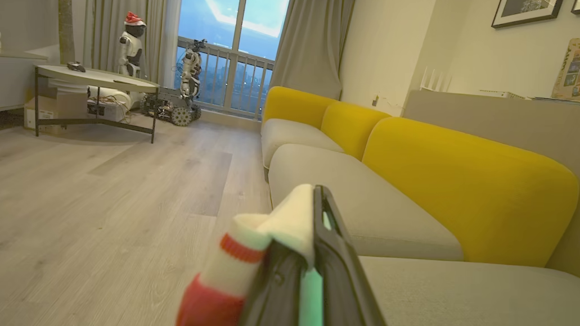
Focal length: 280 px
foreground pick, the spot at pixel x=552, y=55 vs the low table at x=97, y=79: spot at pixel x=552, y=55
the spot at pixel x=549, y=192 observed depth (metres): 0.79
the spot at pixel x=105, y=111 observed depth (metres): 2.70
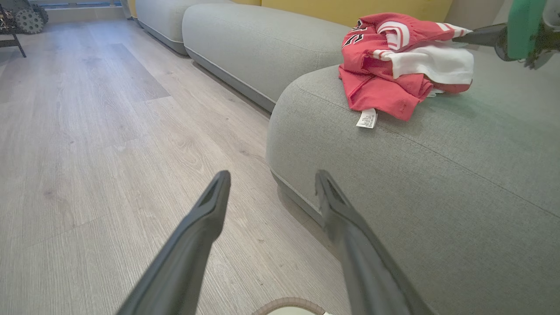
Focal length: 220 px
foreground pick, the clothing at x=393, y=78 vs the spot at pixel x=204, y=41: clothing at x=393, y=78
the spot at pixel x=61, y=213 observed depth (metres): 0.52
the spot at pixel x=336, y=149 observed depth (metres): 0.38
